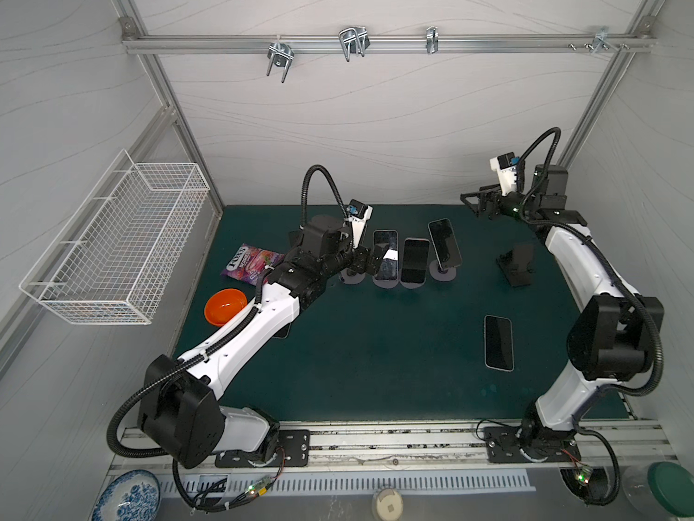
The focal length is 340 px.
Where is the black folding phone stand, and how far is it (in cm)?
(302, 237), 59.1 cm
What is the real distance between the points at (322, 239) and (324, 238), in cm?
0.4
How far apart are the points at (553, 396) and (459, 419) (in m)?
0.253
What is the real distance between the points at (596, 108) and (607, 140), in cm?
9.7
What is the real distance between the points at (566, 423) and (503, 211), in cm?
43.7
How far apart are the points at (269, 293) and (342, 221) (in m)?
0.201
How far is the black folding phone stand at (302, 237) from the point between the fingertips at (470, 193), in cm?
48.3
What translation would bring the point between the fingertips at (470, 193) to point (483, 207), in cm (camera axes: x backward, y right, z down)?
8.5, 0.4, 4.5
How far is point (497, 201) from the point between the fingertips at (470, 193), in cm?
10.5
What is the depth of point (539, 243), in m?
0.670
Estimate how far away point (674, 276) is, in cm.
74.6
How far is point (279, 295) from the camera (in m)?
0.537
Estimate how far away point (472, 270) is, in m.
1.069
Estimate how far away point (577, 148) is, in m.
1.065
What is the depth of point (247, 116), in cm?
99.6
